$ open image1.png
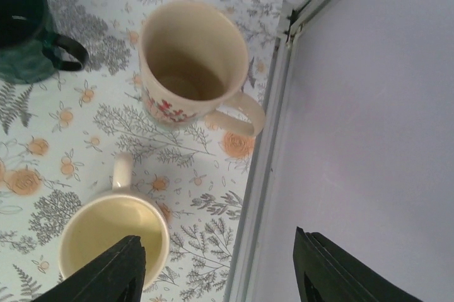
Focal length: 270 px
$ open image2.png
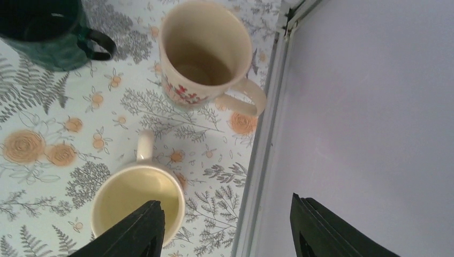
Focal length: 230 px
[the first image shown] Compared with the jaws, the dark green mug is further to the left in the image.
